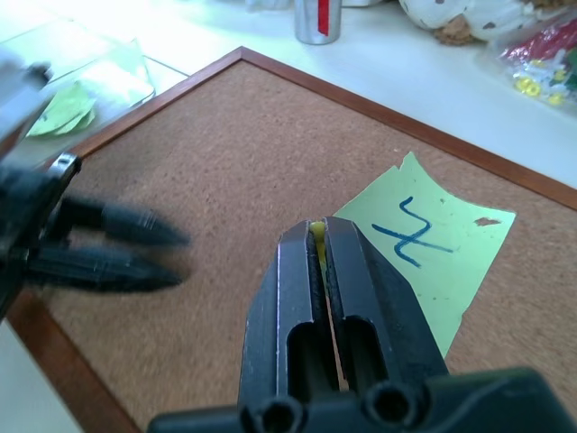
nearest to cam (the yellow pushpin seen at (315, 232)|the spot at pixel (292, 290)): The spot at pixel (292, 290)
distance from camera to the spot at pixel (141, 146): 28.6 cm
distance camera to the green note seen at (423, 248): 22.1 cm
